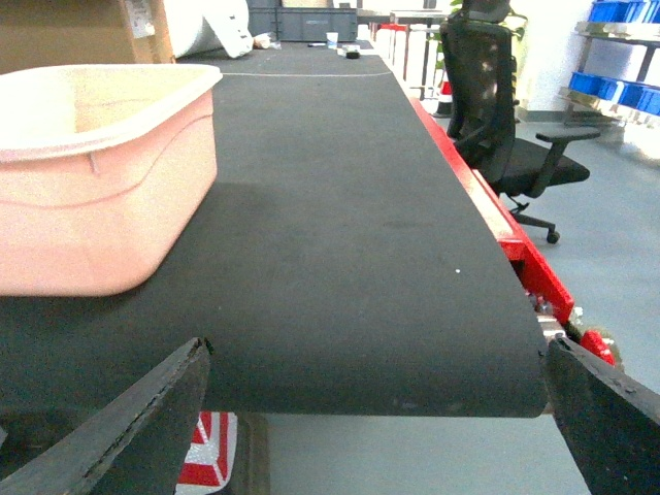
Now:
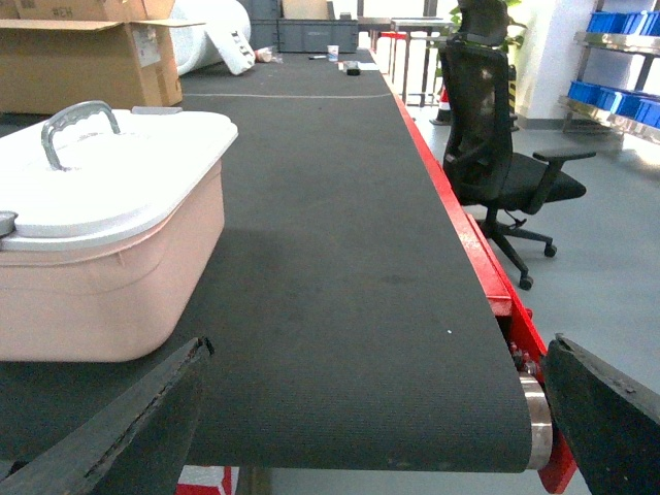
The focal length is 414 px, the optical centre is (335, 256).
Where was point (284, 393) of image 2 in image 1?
[277, 329]
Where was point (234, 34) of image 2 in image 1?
[232, 17]
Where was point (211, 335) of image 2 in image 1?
[200, 274]
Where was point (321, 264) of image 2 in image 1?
[319, 212]
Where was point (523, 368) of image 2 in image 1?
[539, 309]
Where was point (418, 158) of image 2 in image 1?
[420, 124]
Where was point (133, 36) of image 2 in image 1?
[126, 6]
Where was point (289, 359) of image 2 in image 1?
[283, 296]
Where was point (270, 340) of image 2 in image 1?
[263, 279]
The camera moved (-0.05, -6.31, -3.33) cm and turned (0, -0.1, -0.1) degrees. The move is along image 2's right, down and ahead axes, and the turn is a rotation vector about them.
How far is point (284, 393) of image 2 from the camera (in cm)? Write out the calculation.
In image 1: (277, 329)
Lens distortion: small
With the camera's turn undone = (277, 329) rotated by (0, 0.1, 0.1) degrees = (278, 329)
Parallax in y = 329 - 393 = -64 px
Pixels from centre = 329 - 256 = 73 px
Depth = (focal length * move down - pixels from centre * move ahead) / parallax = (414 * (-6.31) - 73 * (-3.33)) / (-64) = (-2612.34 - (-243.09)) / (-64) = -2369.25 / (-64) = 37.0 cm
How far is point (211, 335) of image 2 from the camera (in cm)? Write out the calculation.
In image 1: (200, 274)
Lens distortion: small
With the camera's turn undone = (200, 274) rotated by (0, 0.1, 0.1) degrees = (201, 274)
Parallax in y = 274 - 335 = -61 px
Pixels from centre = 274 - 256 = 18 px
Depth = (focal length * move down - pixels from centre * move ahead) / parallax = (414 * (-6.31) - 18 * (-3.33)) / (-61) = (-2612.34 - (-59.94)) / (-61) = -2552.4 / (-61) = 41.8 cm
